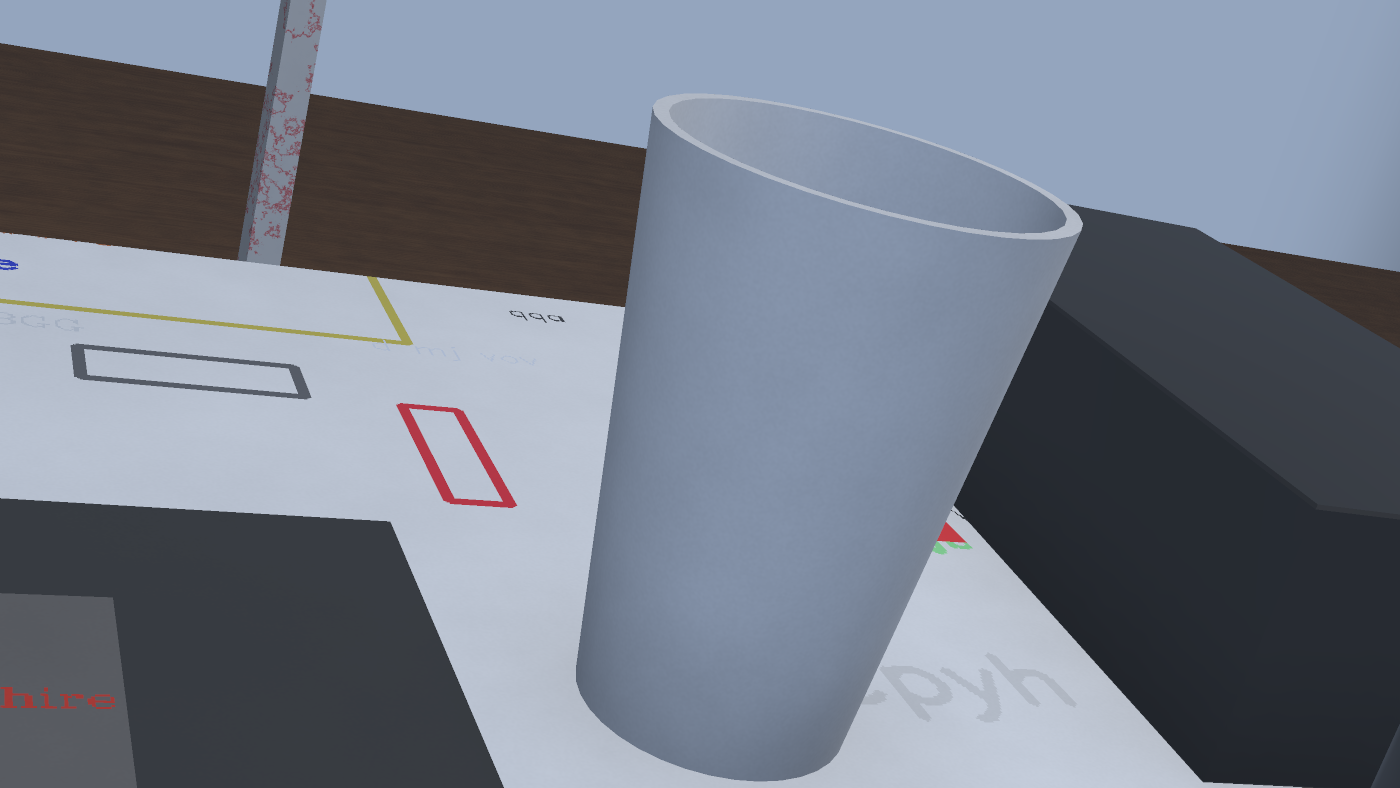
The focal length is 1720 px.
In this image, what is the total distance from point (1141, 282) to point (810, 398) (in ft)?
0.780

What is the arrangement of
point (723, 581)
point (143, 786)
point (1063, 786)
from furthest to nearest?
point (1063, 786) > point (723, 581) > point (143, 786)

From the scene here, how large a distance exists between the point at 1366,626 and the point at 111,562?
0.259 meters

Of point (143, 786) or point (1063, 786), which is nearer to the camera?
point (143, 786)

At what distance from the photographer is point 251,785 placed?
0.935 ft

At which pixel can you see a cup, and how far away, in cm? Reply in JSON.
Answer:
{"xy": [793, 418], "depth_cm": 29.0}

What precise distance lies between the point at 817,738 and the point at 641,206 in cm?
10.6

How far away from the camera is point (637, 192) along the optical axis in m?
4.554

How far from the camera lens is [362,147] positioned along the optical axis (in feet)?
14.016

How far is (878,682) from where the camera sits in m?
0.374

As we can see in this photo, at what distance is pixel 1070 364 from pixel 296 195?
11.439ft

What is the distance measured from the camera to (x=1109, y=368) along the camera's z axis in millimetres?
419

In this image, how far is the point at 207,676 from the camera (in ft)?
1.022

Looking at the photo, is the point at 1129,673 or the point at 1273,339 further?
the point at 1273,339

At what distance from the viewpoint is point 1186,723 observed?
14.78 inches

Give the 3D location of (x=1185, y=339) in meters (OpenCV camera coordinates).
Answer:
(0.126, -0.014, 0.446)

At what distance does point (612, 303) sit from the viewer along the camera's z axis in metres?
3.608

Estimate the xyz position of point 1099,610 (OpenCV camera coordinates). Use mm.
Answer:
(96, 52, 411)
